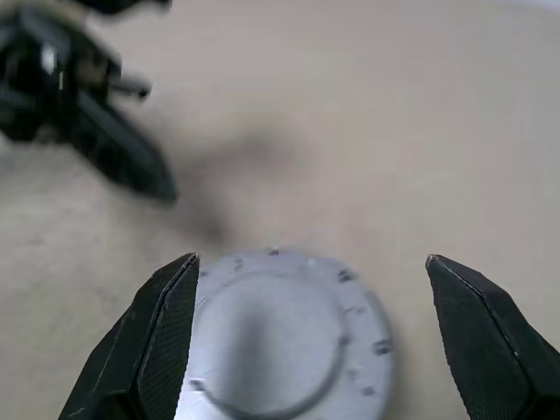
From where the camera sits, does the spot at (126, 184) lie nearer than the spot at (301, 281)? Nope.
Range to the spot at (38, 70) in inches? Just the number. 5.9
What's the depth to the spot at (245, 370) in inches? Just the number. 4.7
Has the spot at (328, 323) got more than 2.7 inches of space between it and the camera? Yep.
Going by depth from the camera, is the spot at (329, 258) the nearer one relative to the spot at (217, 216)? Yep.
